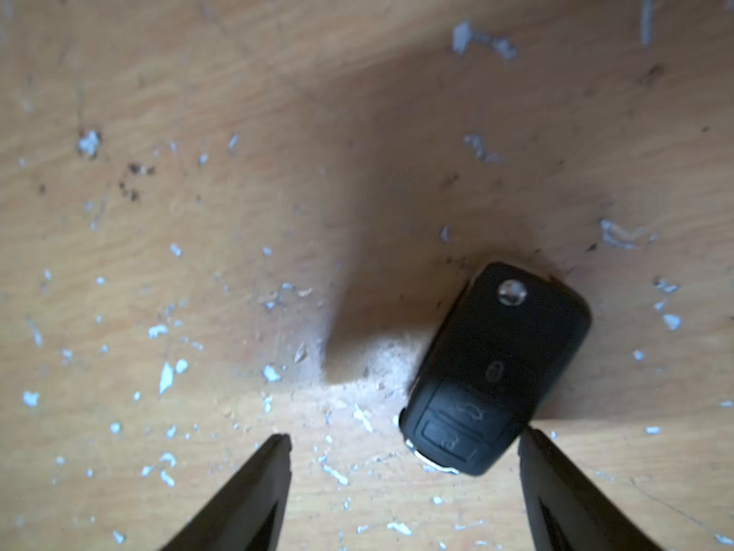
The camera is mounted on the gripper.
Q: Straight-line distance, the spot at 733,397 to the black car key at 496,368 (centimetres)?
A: Roughly 7.7 centimetres.
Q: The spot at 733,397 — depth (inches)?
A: 3.2 inches or so.
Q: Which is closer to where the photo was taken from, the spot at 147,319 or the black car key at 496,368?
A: Looks like the black car key at 496,368.
